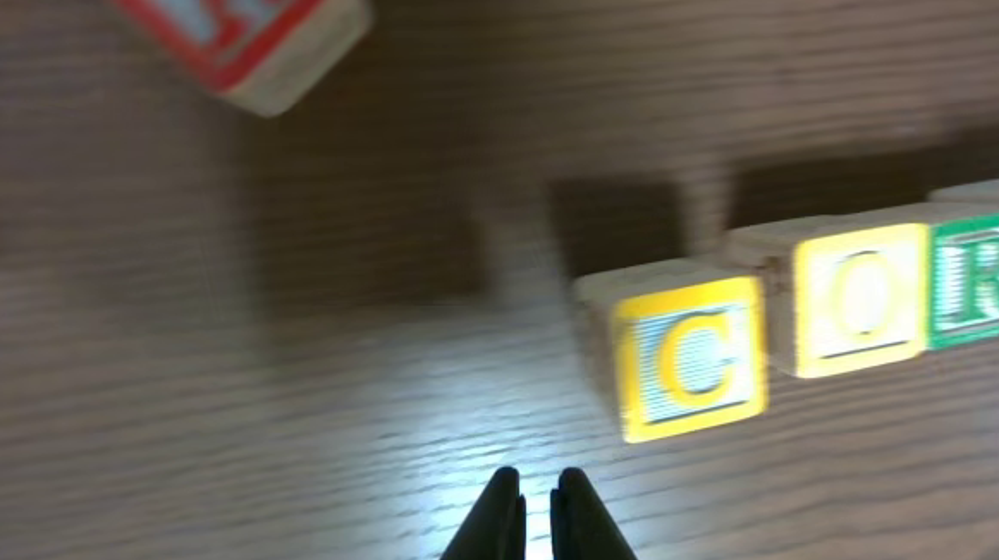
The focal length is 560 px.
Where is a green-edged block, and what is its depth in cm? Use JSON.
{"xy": [982, 299], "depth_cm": 12.1}
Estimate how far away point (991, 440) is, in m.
0.17
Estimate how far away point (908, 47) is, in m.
0.14
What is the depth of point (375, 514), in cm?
13.6
